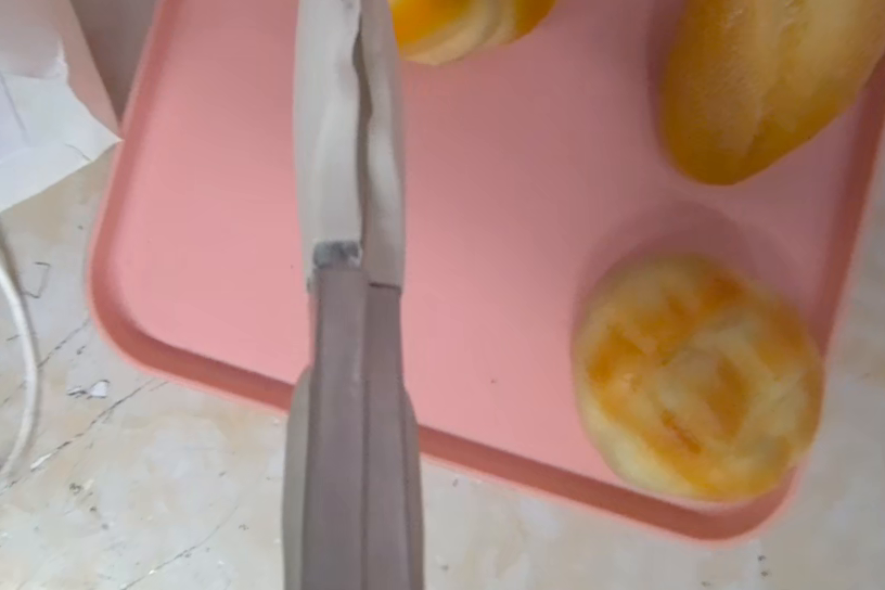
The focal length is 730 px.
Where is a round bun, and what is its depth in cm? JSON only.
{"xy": [697, 369], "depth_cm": 22.9}
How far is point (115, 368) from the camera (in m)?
0.275
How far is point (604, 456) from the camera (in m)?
0.252
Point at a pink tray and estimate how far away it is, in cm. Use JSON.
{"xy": [546, 189], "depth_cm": 27.6}
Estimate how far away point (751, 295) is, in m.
0.235
